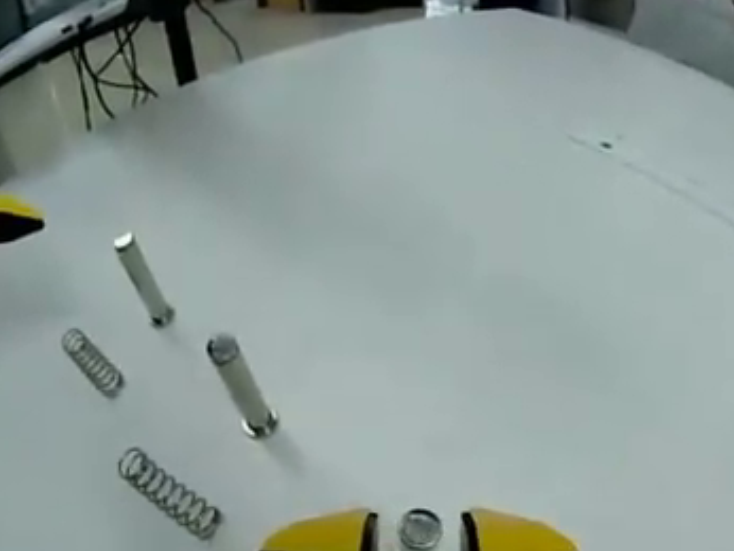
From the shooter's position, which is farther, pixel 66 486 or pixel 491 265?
pixel 491 265

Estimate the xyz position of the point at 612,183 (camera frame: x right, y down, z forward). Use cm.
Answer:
(19.8, -8.0, 32.3)

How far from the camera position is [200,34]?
12.648 feet

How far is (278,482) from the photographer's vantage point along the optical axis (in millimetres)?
168

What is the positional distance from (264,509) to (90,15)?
1.641 feet

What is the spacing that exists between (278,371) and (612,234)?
0.232 metres

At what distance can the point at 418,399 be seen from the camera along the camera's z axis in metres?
0.193

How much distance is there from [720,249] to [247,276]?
336 mm

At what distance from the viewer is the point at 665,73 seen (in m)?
0.607

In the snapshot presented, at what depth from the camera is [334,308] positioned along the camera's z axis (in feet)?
0.779

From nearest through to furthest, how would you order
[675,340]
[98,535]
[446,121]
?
1. [98,535]
2. [675,340]
3. [446,121]

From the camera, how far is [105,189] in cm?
36.6

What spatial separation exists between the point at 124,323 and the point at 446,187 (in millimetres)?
236

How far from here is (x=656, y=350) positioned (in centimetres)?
20.2

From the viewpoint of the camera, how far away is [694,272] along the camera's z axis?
0.800 ft

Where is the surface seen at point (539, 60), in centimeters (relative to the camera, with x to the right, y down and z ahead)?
(24.5, -32.4, 57.2)

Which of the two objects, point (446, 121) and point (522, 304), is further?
point (446, 121)

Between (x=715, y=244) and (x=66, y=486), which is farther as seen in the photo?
(x=715, y=244)

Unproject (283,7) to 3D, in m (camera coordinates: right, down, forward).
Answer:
(-0.972, -2.991, 4.294)

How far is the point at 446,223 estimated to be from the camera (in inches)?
11.29

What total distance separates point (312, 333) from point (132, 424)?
10.4 centimetres

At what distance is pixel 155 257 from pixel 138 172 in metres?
0.149

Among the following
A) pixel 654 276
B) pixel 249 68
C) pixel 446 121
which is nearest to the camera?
pixel 654 276
